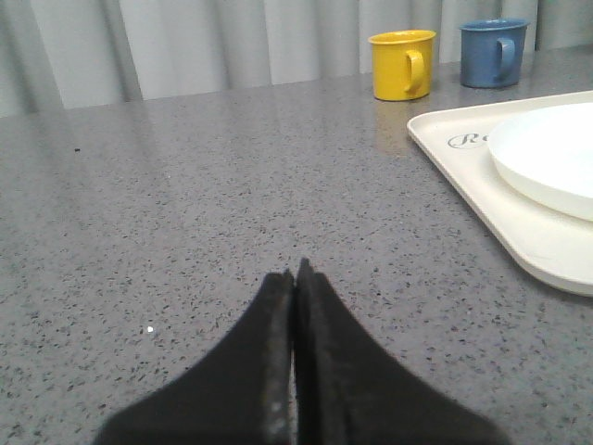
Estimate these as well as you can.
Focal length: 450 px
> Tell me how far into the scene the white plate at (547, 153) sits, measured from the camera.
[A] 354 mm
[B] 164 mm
A
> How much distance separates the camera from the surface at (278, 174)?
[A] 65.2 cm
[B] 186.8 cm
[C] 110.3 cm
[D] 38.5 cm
D
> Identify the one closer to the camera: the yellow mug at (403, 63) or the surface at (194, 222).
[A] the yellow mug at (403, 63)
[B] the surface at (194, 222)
B
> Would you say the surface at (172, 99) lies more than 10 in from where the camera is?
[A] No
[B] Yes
B
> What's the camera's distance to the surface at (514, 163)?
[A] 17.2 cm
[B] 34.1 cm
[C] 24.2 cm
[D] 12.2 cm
B
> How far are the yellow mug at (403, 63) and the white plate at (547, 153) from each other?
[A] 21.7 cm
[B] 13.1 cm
A
